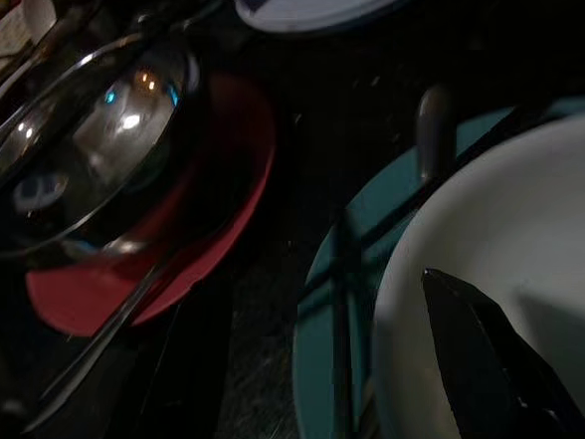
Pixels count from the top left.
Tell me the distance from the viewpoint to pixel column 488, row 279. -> Roughly 14.6 cm
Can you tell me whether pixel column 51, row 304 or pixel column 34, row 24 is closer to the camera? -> Pixel column 51, row 304
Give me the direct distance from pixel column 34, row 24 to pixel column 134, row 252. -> Roughly 53.5 cm
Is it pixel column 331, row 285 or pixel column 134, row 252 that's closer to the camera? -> Pixel column 331, row 285
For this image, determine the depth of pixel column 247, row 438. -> Roughly 17.9 cm
